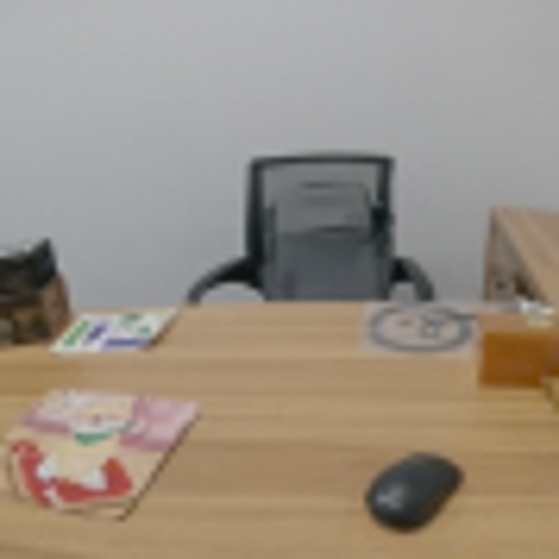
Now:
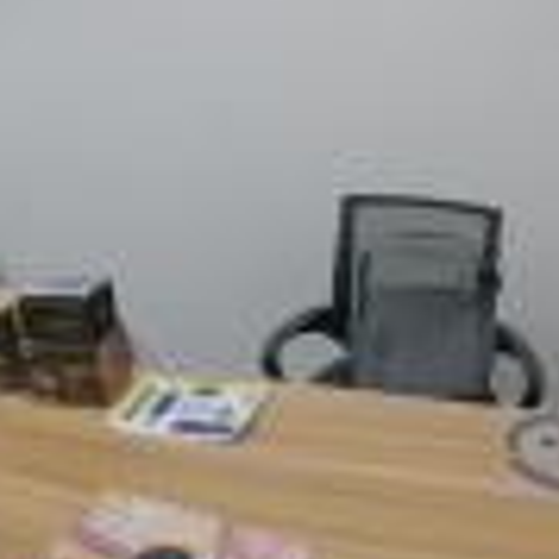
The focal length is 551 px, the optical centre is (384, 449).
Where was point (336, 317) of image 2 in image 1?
[249, 266]
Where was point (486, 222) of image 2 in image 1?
[379, 168]
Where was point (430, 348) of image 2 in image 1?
[332, 281]
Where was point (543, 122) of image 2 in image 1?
[431, 76]
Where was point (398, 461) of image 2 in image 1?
[278, 345]
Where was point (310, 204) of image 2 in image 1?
[226, 173]
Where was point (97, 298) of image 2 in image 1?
[39, 253]
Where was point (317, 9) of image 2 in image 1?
[220, 0]
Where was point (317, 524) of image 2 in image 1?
[208, 390]
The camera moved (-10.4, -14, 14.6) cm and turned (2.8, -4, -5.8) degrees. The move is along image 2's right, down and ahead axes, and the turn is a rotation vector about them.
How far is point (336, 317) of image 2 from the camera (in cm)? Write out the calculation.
Same point in image 1: (249, 266)
Lens distortion: too large to triangulate
Depth ≈ 138.7 cm
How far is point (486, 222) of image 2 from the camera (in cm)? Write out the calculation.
Same point in image 1: (379, 168)
Lens distortion: too large to triangulate
Depth ≈ 132.3 cm
